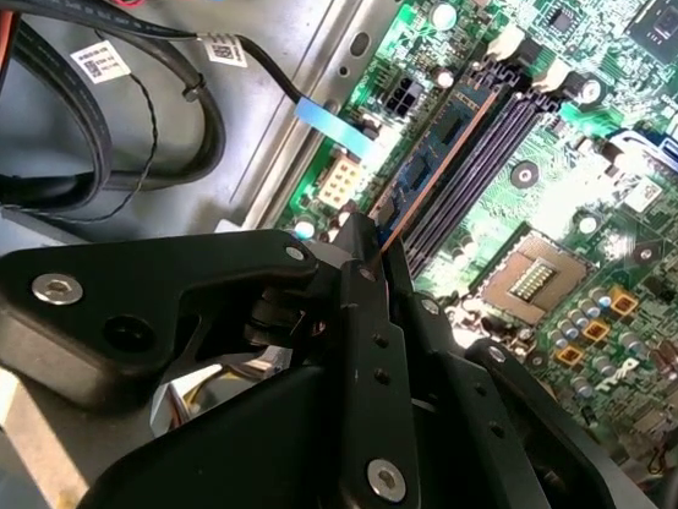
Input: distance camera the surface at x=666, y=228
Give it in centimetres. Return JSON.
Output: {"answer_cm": 21.5}
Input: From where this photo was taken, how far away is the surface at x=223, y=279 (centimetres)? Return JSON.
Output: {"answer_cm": 8.9}
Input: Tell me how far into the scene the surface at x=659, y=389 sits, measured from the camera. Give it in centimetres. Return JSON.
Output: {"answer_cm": 26.4}
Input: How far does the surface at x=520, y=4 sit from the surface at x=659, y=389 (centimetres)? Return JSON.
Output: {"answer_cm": 22.1}
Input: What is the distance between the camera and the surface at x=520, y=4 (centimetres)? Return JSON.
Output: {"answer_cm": 17.1}
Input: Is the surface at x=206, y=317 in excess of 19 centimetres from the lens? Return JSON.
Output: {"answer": false}
